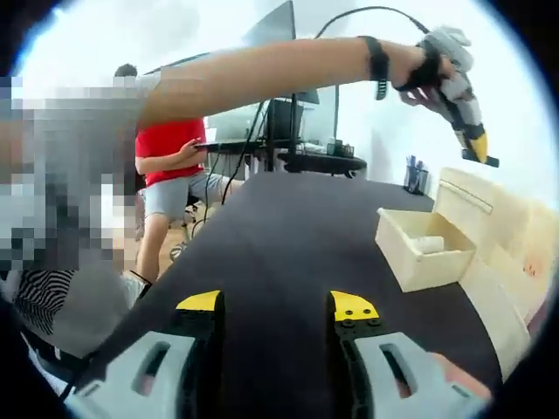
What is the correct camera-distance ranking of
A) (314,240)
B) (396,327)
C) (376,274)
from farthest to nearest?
(314,240) → (376,274) → (396,327)

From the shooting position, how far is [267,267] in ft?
0.71

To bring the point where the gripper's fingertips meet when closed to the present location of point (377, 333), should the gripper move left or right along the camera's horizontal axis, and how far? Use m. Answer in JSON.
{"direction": "right", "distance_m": 0.031}

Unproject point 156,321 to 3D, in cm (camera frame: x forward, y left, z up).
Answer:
(12.3, 11.7, -10.7)

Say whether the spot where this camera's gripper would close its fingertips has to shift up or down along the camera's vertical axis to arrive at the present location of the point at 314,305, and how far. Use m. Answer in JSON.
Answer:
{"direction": "down", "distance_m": 0.041}

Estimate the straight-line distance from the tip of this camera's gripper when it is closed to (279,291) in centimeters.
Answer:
6.4

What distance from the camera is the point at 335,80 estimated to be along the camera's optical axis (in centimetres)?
15.6

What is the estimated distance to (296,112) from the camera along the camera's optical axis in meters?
1.03

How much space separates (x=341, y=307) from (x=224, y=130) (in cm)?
261.4

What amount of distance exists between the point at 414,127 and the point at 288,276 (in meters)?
0.84

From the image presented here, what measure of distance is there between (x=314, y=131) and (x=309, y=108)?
0.33 metres

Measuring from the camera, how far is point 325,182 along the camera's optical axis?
0.62m

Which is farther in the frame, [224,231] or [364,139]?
[364,139]

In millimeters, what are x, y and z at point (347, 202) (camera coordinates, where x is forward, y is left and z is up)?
(446, -172, 18)

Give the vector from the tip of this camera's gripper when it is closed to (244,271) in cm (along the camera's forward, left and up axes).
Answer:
(8.0, 5.3, -1.8)

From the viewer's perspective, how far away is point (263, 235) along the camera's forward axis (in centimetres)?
28.7

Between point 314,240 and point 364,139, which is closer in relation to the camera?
point 314,240

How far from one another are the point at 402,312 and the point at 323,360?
0.10m

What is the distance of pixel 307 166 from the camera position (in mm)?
1254

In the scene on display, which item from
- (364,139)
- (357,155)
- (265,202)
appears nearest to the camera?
(265,202)

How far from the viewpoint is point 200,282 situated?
18.3cm

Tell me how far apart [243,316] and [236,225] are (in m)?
0.18

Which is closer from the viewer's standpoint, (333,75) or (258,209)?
(333,75)

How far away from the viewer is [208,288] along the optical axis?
0.579ft

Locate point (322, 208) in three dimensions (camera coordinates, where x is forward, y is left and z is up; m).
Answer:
(0.402, -0.096, 0.002)

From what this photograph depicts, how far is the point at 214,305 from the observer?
8.6 centimetres

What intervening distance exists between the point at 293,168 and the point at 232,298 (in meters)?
1.13
